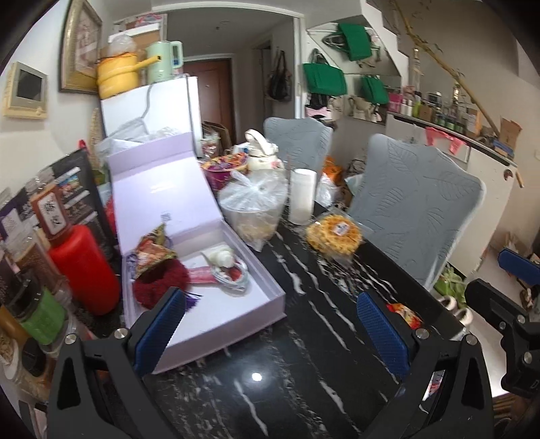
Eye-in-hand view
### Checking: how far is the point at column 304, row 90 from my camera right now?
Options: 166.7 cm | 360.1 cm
166.7 cm

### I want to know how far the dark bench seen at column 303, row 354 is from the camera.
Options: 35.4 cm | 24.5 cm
24.5 cm

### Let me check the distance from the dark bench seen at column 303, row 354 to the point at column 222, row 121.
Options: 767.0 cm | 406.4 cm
406.4 cm

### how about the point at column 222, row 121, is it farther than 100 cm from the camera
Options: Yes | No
Yes

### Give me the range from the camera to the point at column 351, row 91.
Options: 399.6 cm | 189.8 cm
189.8 cm

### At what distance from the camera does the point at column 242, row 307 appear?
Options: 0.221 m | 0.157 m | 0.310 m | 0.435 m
0.310 m

